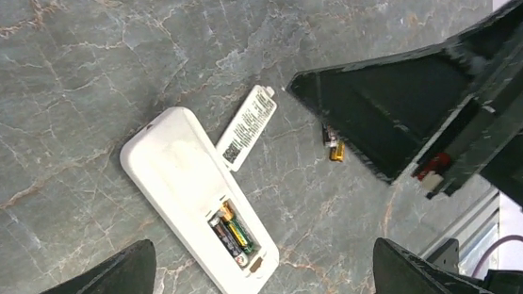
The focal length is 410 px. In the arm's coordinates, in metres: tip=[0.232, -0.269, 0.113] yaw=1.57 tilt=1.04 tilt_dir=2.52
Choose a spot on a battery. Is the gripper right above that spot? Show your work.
Battery: at (219, 226)
Spot straight below the gripper: (131, 219)
Offset right in the image ≈ 0.047 m
Offset up in the image ≈ -0.008 m
Image right, in the arm's axes = (cos(yaw), sin(yaw)) = (cos(1.57), sin(1.57)) = (0.001, 1.000)
Image up, in the arm's axes = (-sin(yaw), cos(yaw)) = (-1.000, 0.001)
Move = offset right * image right + offset up * image up = 0.047 * (0.001, 1.000) + (-0.008) * (-1.000, 0.001) = (0.008, 0.047) m
New position = tip + move = (0.232, -0.269) + (0.008, 0.047) = (0.240, -0.222) m
Distance to move = sqrt(0.008^2 + 0.047^2) = 0.048 m
Lined up (within 0.02 m)? 0.048 >= 0.02, so no
